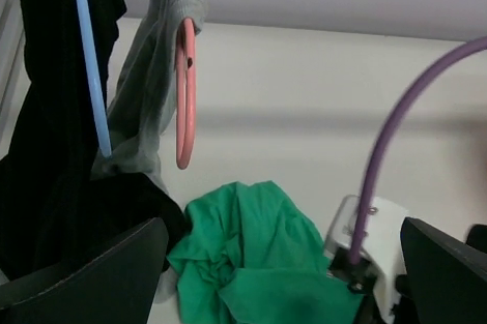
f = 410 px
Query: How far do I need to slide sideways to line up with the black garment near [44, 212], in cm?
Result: left by 18 cm
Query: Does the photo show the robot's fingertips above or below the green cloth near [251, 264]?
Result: above
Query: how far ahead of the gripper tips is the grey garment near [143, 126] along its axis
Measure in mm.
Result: 151 mm
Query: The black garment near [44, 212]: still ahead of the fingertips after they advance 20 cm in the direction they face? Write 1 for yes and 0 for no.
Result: 0
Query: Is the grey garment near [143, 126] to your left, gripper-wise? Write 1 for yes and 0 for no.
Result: 1
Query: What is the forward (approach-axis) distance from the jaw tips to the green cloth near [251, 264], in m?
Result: 0.11 m
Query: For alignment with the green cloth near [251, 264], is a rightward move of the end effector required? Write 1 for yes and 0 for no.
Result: 0
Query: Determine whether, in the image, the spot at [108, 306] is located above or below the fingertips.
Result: below
